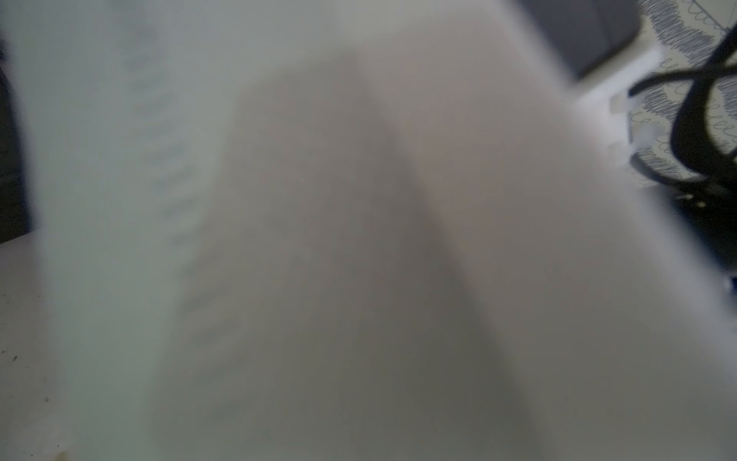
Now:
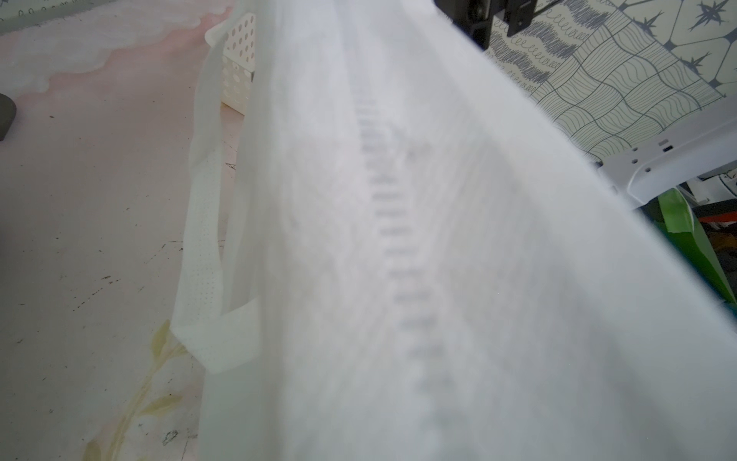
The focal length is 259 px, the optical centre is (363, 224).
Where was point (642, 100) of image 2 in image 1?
out of view
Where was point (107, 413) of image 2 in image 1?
[88, 428]
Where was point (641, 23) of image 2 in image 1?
out of view
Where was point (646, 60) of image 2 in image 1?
out of view
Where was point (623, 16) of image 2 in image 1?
out of view
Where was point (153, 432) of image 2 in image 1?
out of view
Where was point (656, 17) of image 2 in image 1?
out of view
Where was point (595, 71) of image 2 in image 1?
out of view
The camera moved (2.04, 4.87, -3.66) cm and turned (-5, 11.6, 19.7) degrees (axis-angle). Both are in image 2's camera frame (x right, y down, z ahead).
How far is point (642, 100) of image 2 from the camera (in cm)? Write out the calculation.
In image 1: out of view, so can't triangulate
Depth by eye ≈ 53.7 cm
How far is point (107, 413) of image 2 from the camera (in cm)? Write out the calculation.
In image 1: (88, 428)
Lens distortion: small, but non-square pixels can throw off triangulation
Depth by eye ≈ 19.3 cm
